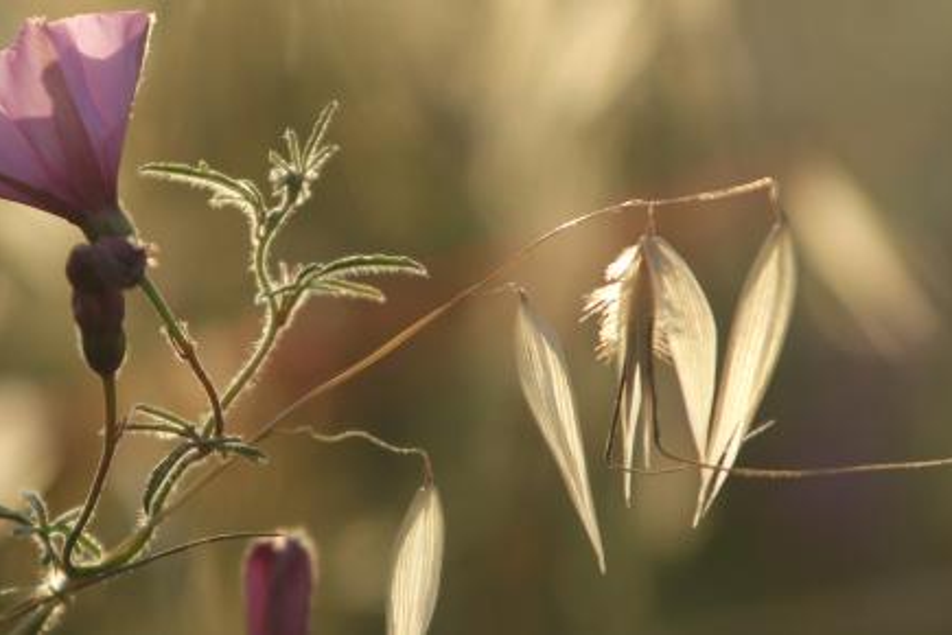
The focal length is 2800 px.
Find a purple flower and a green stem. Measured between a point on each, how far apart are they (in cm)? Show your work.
Purple flower: pixel (40, 119), depth ~ 27.3 cm
Green stem: pixel (99, 471), depth ~ 25.7 cm
Offset in the image plane ~ 3.4 cm
Depth offset = 27.3 - 25.7 = 1.6 cm
Straight-line distance = sqrt(offset in the image plane**2 + depth offset**2) = sqrt(3.4**2 + 1.6**2) = 3.8 cm
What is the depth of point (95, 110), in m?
0.275
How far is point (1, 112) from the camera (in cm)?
27.0
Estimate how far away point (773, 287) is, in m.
0.274
